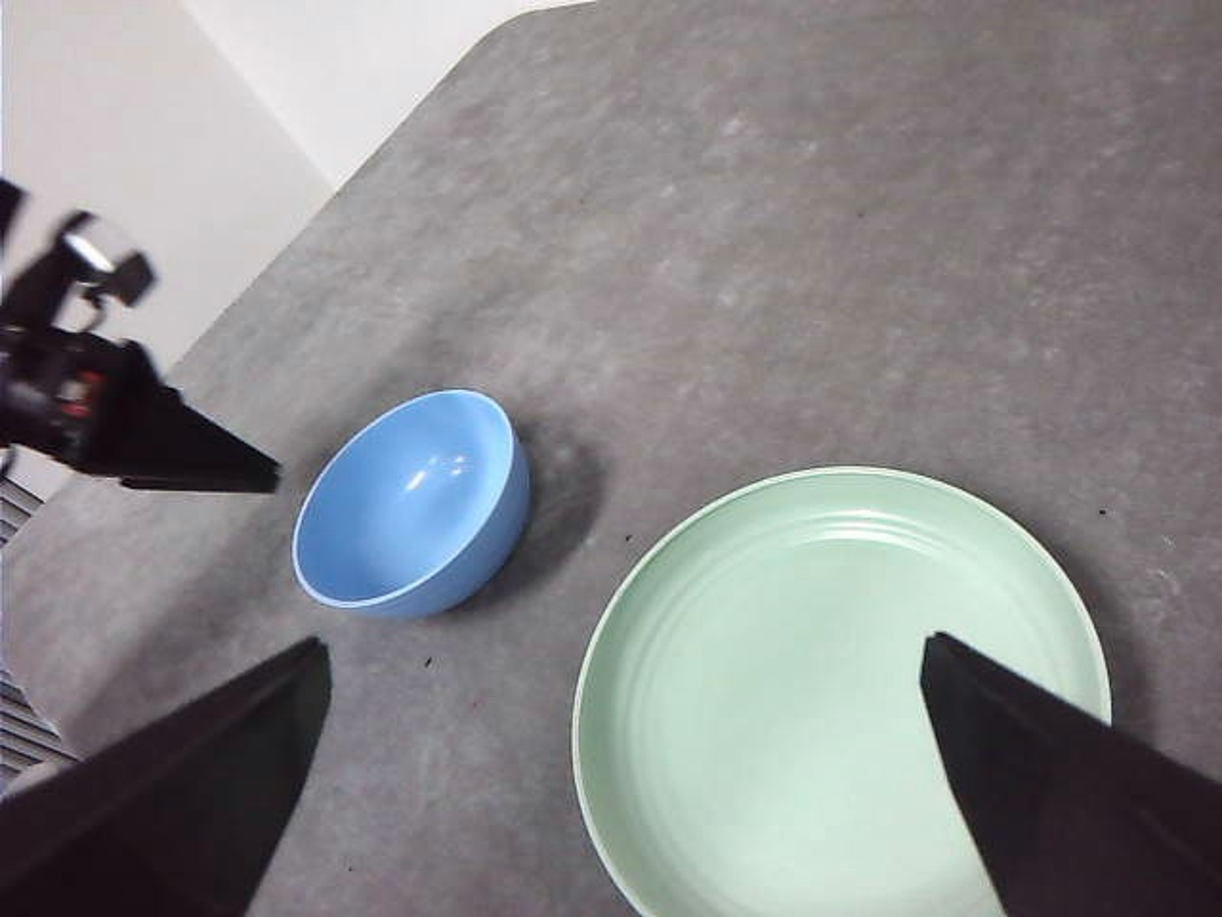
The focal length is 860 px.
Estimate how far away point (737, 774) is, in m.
0.337
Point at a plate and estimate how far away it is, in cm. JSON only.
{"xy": [841, 688], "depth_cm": 34.1}
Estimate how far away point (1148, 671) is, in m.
0.301
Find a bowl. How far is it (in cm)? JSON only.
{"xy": [413, 499], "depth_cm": 50.5}
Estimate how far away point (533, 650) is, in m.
0.418
